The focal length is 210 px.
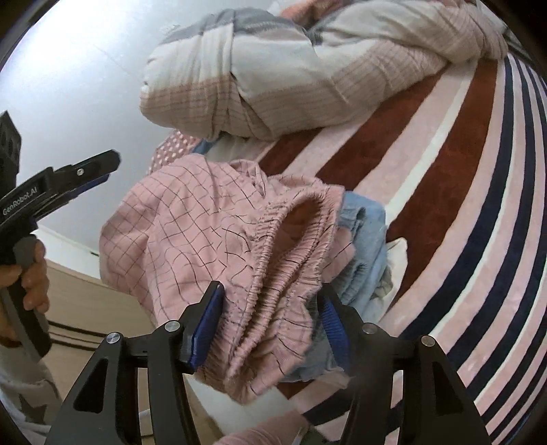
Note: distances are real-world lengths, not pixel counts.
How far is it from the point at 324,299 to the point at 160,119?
1.374ft

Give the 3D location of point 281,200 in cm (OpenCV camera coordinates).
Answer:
(0.7, -1.8, 11.2)

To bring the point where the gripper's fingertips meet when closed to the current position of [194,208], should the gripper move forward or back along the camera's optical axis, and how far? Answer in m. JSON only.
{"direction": "forward", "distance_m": 0.066}

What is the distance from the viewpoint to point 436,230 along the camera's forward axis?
213mm

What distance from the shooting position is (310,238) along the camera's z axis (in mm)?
113

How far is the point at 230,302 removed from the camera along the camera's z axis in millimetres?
106

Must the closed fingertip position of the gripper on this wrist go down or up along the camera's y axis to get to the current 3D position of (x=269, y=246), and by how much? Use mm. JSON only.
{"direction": "up", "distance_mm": 30}

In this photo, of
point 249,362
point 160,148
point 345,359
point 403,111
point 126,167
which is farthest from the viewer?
point 126,167

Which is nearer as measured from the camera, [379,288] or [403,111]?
[379,288]

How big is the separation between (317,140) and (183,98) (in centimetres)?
25.8

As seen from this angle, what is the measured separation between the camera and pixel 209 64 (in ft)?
0.886

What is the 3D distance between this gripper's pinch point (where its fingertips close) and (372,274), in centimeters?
10.7

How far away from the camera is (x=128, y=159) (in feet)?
4.996

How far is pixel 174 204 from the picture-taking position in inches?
7.94

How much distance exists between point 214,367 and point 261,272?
57 millimetres

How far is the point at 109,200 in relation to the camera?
1.602 metres

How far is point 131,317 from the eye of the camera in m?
1.022

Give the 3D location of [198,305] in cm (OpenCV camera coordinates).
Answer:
(-3.3, 3.4, 9.1)

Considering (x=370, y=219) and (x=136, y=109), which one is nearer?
(x=370, y=219)

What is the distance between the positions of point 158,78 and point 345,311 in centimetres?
42.8

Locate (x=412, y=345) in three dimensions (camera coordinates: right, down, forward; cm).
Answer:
(5.8, 4.5, 6.2)

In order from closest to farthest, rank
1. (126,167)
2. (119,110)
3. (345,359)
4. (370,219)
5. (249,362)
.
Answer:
1. (345,359)
2. (249,362)
3. (370,219)
4. (119,110)
5. (126,167)

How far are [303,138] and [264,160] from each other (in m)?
0.090

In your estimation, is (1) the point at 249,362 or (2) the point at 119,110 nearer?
(1) the point at 249,362

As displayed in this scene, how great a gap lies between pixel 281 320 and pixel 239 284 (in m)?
0.029

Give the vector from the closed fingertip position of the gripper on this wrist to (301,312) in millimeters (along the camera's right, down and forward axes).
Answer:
(15, 4, -29)

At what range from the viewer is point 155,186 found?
0.724 ft
